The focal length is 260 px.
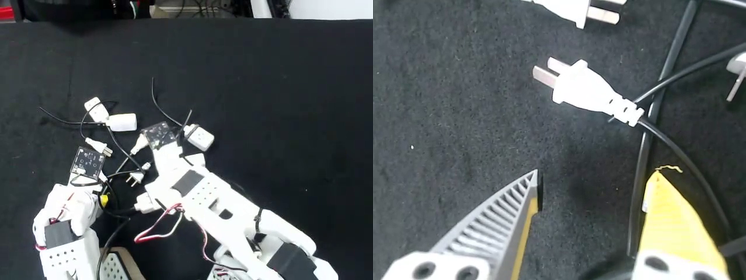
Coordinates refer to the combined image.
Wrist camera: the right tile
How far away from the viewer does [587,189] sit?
134 millimetres

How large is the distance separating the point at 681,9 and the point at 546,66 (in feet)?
0.227

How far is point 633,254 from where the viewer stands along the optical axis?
126mm

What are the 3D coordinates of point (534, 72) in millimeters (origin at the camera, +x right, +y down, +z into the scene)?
(-10, -34, 140)

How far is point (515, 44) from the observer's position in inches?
5.86

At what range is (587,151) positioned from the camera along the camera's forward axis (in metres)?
0.134

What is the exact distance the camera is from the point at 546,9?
14.4 centimetres

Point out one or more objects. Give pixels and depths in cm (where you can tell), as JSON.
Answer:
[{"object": "white two-prong plug", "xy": [585, 90], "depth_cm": 11.8}, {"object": "black cord", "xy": [642, 176]}]

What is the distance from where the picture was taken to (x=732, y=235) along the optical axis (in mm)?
113

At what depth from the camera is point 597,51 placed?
5.30 inches

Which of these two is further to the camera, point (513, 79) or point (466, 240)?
point (513, 79)

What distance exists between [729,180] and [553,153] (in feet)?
0.264

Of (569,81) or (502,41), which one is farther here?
(502,41)

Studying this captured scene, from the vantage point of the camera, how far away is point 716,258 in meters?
0.074

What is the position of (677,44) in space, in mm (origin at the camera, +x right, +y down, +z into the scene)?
(56, -42, 121)

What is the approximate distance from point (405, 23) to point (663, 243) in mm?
191

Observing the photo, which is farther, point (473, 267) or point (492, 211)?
point (492, 211)

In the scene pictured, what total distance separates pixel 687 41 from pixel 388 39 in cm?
18.1
